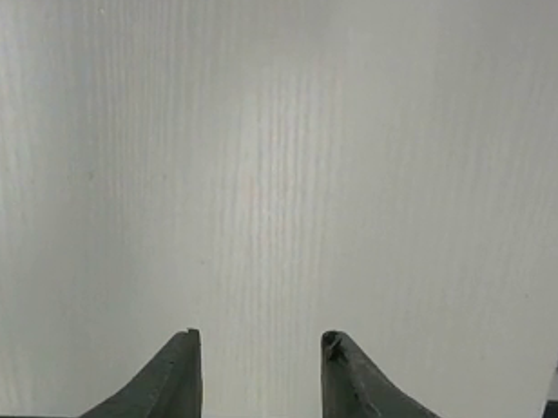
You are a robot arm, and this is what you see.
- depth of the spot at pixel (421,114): 30.8 cm
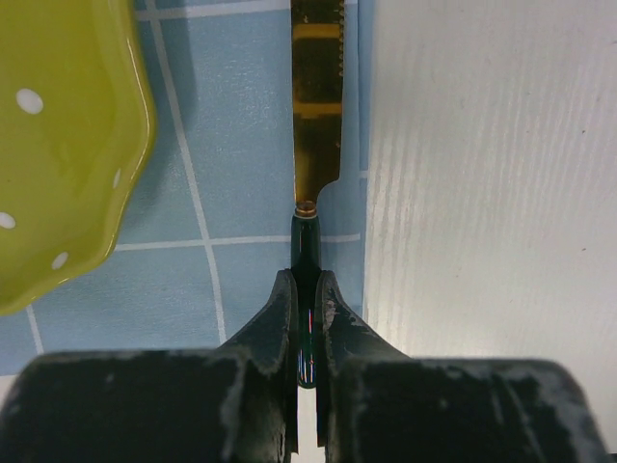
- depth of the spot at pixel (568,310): 17.4 cm
